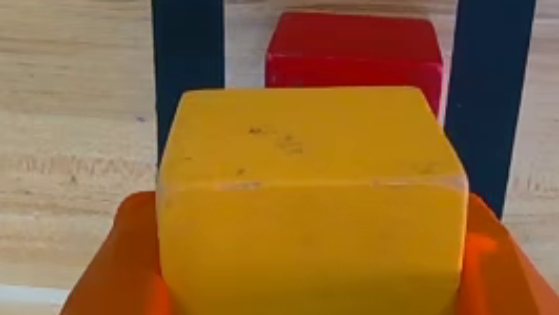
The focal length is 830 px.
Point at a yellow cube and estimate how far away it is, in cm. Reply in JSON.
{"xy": [312, 234], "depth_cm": 11.5}
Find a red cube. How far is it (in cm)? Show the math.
Location: (358, 51)
Endpoints: (270, 40), (444, 70)
Apparent size = √((444 - 270)² + (70 - 40)²) = 177 px
Physical size ≈ 4.0 cm
Distance from the camera = focal length × physical size / apparent size = 830 × 4.0 / 177 = 18.8 cm
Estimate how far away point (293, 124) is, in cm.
12.7
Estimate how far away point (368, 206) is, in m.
0.114
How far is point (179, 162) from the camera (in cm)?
11.8
